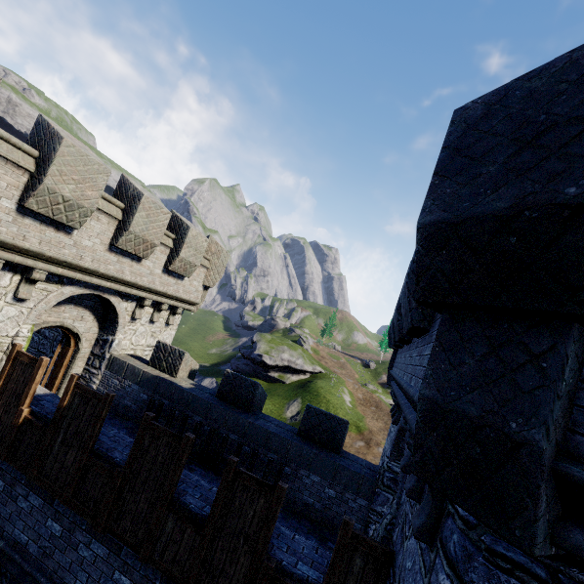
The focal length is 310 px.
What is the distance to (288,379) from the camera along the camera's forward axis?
51750 millimetres

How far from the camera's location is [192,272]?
13.0 meters

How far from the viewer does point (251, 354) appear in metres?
51.8

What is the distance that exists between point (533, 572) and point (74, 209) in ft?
32.6

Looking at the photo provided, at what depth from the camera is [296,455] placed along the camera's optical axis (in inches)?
345

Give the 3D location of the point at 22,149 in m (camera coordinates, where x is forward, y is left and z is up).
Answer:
(6.93, 5.96, 3.14)

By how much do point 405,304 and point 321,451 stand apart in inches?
235

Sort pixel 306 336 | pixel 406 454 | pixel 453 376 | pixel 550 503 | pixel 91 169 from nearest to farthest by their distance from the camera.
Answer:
1. pixel 550 503
2. pixel 453 376
3. pixel 406 454
4. pixel 91 169
5. pixel 306 336

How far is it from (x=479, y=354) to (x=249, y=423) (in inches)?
327

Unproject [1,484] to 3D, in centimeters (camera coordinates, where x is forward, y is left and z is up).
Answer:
(683, 637, -424)

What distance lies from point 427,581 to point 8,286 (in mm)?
10088

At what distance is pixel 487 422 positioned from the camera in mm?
2039

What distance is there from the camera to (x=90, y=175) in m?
7.88

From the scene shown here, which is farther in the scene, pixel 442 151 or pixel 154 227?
pixel 154 227

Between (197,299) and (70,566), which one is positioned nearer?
(70,566)

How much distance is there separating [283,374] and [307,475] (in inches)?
1774

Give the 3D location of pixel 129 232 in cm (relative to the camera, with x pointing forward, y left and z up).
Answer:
(947, 492, 178)

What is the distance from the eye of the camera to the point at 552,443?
178 cm

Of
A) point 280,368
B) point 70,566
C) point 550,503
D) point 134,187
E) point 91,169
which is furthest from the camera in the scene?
point 280,368

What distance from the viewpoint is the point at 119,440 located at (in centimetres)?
700

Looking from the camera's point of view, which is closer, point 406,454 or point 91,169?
point 406,454

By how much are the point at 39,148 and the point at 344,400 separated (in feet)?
150

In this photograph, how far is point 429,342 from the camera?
13.1 feet
